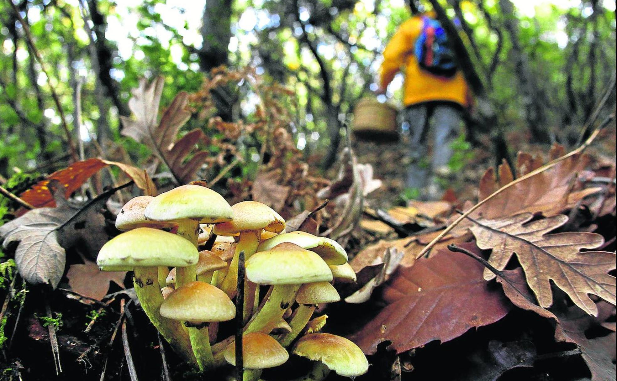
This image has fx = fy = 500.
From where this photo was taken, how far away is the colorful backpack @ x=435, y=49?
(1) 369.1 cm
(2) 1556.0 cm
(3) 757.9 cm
(1) 369.1 cm
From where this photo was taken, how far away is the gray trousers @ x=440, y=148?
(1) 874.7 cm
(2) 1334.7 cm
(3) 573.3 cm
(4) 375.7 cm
(4) 375.7 cm
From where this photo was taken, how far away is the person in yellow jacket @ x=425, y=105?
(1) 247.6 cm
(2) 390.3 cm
(2) 390.3 cm
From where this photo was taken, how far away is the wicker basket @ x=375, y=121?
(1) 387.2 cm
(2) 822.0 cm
(1) 387.2 cm
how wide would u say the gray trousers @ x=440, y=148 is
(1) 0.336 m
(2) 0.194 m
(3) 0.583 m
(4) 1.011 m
(1) 0.336 m
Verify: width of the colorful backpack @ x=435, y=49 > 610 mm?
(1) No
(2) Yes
(1) No
